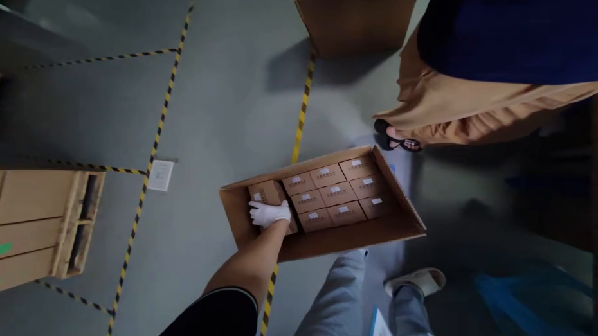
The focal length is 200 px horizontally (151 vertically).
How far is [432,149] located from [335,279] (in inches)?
36.26

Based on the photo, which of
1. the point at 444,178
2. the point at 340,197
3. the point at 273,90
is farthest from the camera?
the point at 273,90

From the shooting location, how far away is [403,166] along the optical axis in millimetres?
1059

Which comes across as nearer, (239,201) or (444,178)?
(239,201)

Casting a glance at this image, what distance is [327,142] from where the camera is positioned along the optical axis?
1228mm

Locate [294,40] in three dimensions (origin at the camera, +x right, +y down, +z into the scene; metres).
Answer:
(-0.028, -1.087, 1.225)

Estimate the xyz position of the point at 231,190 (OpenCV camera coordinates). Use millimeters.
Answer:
(-215, 93, 666)

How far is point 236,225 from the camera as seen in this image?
63.9cm

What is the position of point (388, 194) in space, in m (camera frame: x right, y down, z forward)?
(0.321, 0.125, 0.721)

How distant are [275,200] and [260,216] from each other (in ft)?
0.27

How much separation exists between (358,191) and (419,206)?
54.5cm

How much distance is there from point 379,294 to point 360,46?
1.75 m

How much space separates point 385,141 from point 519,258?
899 millimetres

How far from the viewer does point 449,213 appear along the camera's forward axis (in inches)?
39.86

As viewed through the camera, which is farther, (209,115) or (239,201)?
(209,115)

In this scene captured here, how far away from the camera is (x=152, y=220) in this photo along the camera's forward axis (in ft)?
5.45

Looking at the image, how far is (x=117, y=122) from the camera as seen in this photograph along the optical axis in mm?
1890

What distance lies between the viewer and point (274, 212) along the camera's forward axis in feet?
2.11

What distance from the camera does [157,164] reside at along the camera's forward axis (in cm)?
164.8

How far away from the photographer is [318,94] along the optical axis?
1.20 m

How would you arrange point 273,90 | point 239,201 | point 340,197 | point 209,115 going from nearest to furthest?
point 239,201 → point 340,197 → point 273,90 → point 209,115

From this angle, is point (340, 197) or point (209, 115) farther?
point (209, 115)

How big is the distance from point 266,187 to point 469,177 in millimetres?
1021
